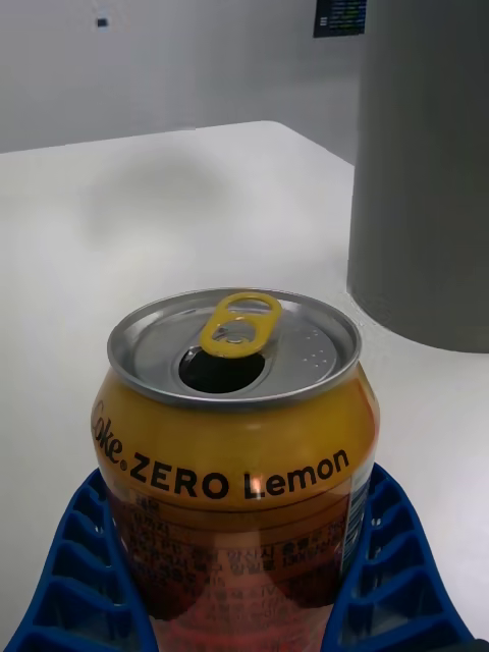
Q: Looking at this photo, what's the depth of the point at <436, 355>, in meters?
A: Approximately 0.288 meters.
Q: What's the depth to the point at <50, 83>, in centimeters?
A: The depth is 119.1 centimeters.
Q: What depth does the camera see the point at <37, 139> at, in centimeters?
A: It's about 126.0 centimeters away.
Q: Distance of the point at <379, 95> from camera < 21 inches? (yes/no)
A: yes
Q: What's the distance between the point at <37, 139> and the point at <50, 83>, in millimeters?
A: That's roughly 170 millimeters.
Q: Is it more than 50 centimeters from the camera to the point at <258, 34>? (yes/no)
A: yes
